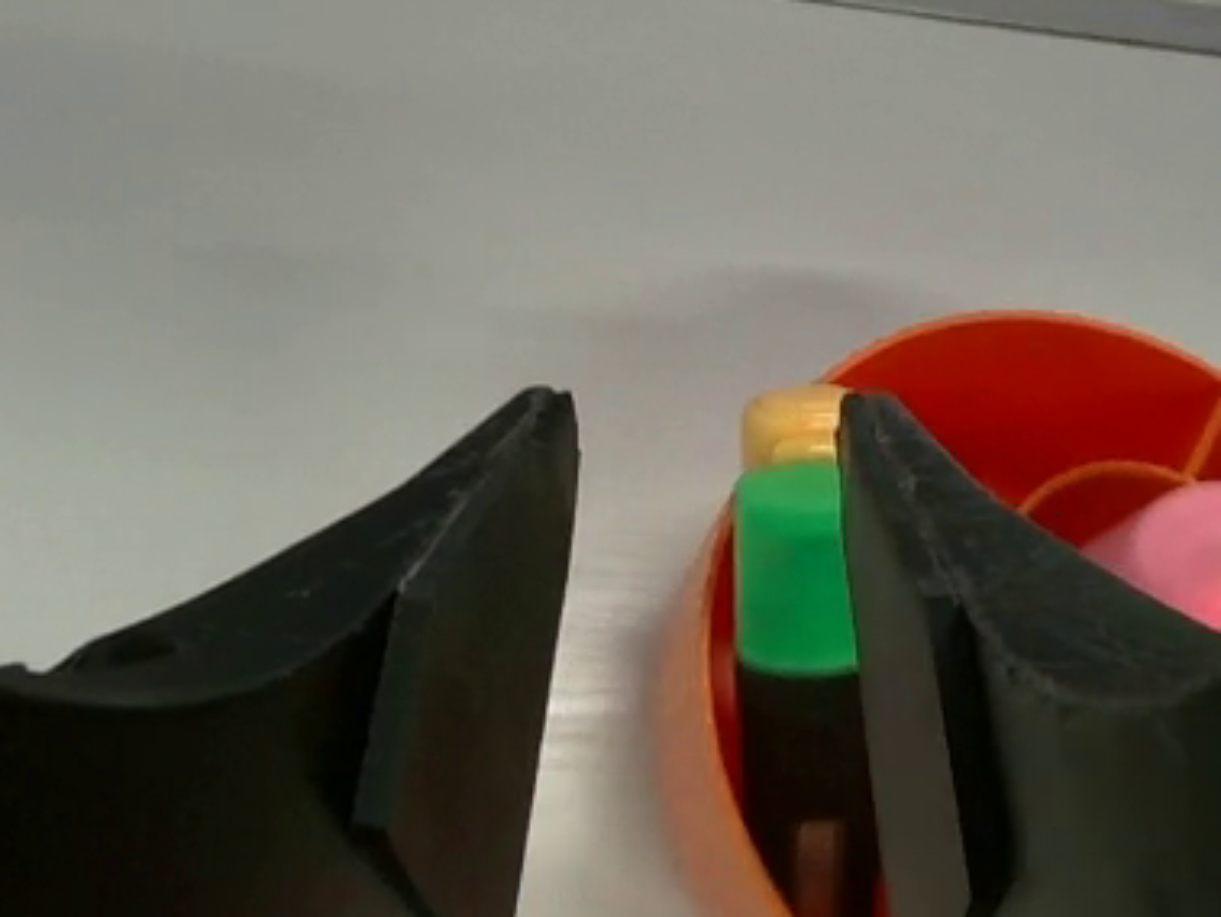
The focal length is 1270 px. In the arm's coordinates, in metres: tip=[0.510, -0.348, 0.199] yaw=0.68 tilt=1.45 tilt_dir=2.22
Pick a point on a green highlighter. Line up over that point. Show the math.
Green highlighter: at (796, 637)
Where the gripper would land: (549, 736)
Error right in the picture ≈ 0.030 m
Error up in the picture ≈ -0.005 m (measured parallel to the ground, though from here the point appears above the landing spot)
Picture right, in the arm's axes = (cos(yaw), sin(yaw)) = (cos(0.68), sin(0.68)) = (0.778, 0.629)
Picture up, in the arm's axes = (-sin(yaw), cos(yaw)) = (-0.629, 0.778)
Move = error right × picture right + error up × picture up = 0.030 × (0.778, 0.629) + (-0.005) × (-0.629, 0.778) = (0.026, 0.015) m
Target = tip + move = (0.510, -0.348) + (0.026, 0.015) = (0.536, -0.333) m
Length of the move = √(0.026² + 0.015²) = 0.030 m
Already lined up (within 0.02 m)? 0.030 ≥ 0.02, so no
